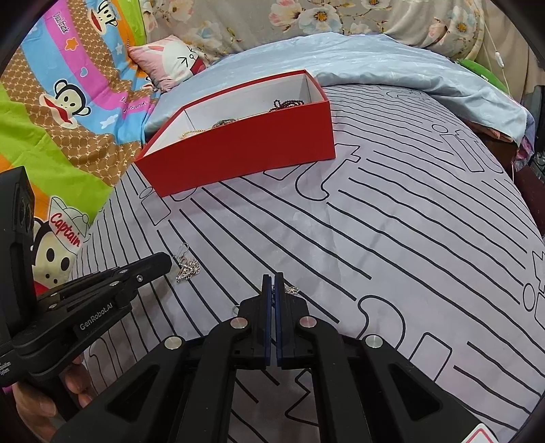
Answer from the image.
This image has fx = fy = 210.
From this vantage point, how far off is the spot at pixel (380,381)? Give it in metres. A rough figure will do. 0.05 metres
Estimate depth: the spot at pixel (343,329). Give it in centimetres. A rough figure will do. 12 centimetres
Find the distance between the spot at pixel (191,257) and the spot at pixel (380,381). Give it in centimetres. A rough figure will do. 18 centimetres
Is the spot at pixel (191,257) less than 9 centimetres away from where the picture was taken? no
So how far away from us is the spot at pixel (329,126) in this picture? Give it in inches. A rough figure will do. 7 inches
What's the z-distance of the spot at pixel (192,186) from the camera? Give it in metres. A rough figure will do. 0.24 metres
